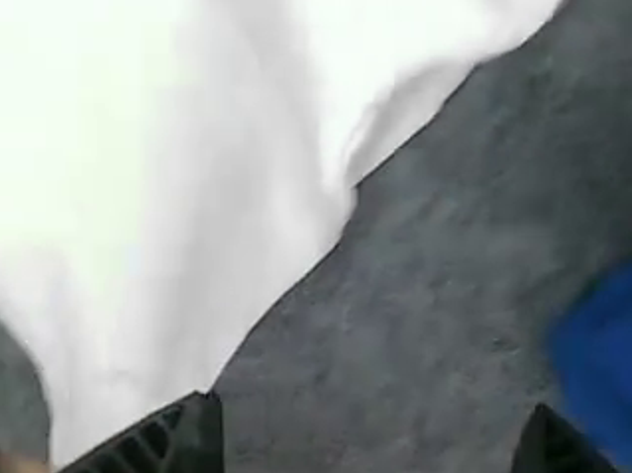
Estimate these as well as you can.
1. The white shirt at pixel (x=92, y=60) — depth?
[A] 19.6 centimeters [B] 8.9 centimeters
A
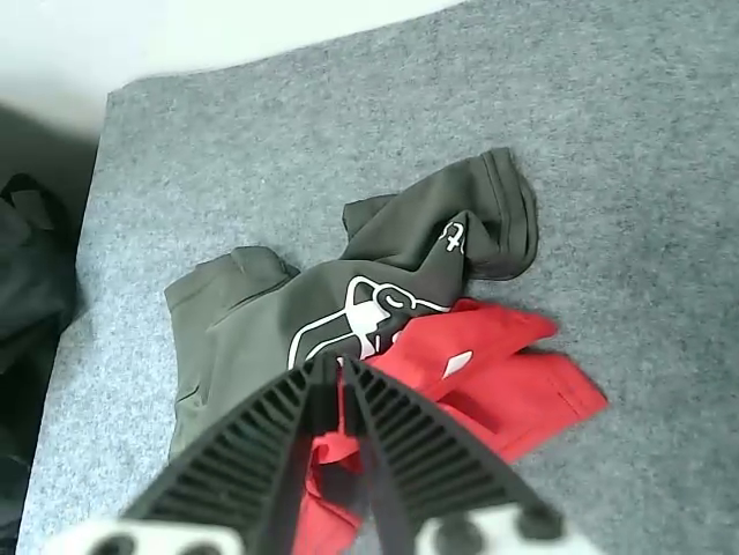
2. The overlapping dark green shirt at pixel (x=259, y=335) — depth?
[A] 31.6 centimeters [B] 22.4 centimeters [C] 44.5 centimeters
A
